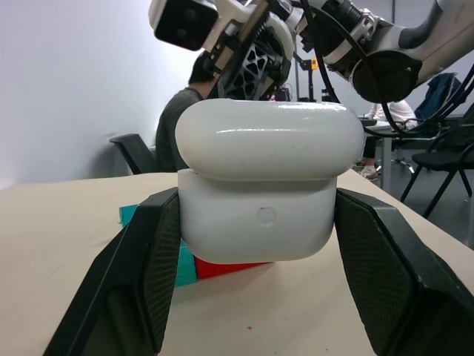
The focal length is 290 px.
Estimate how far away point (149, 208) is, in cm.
8.0
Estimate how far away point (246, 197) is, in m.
0.087
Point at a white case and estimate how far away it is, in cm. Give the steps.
Location: (259, 189)
Edges: (269, 102), (269, 261)
Size in pixels = 261 - 102 = 159 px
Real size ~ 4.8 cm
Depth = focal length * real size / size in pixels = 290 * 4.8 / 159 = 8.8 cm
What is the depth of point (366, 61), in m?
0.294
